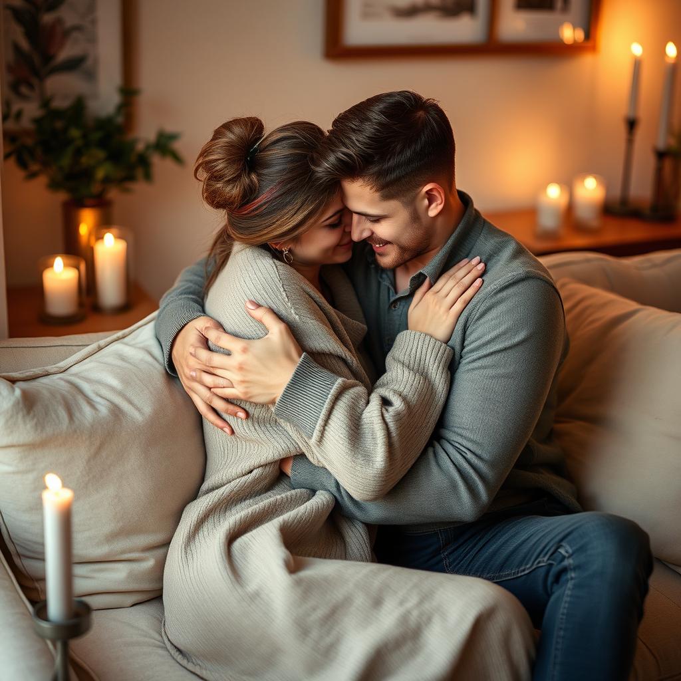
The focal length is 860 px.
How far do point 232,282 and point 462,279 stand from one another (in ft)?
1.29

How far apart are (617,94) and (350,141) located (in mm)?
1977

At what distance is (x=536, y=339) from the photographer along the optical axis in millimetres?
1361

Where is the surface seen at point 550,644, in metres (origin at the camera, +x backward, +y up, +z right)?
(-1.21, -0.43, 0.30)

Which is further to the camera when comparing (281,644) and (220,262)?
(220,262)

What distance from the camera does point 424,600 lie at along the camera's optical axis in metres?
1.20

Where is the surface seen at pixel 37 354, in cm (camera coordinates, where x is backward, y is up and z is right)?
(-153, -2, -54)

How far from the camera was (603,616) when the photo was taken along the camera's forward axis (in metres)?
1.19

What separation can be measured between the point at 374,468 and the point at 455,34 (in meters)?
1.77

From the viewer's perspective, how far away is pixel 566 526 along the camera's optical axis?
1.33 m

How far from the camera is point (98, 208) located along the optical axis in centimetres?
209

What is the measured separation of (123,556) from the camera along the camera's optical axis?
1.35 meters

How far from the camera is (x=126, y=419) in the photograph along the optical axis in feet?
4.48

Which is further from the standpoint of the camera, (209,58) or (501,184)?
(501,184)

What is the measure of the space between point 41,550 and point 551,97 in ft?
7.47

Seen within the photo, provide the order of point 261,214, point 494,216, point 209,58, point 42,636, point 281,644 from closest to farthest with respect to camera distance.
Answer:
1. point 42,636
2. point 281,644
3. point 261,214
4. point 209,58
5. point 494,216

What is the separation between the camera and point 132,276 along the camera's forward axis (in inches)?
84.0

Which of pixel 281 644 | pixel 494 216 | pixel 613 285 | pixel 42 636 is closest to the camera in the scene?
pixel 42 636

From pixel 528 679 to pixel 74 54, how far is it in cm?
176

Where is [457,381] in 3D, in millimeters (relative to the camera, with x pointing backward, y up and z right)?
(-1382, -66, 189)

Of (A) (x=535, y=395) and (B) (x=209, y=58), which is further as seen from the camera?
(B) (x=209, y=58)

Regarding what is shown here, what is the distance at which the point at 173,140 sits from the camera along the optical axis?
2197mm

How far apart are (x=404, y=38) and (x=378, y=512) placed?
5.41 ft
